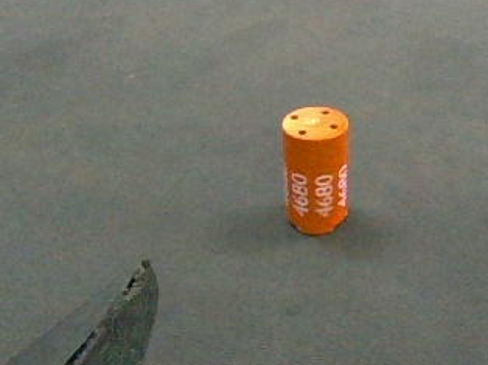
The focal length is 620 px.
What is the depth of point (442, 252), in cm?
41.5
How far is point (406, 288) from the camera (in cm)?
38.6
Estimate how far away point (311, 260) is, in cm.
40.6
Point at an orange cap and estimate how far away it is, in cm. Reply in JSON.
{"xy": [316, 168], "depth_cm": 40.2}
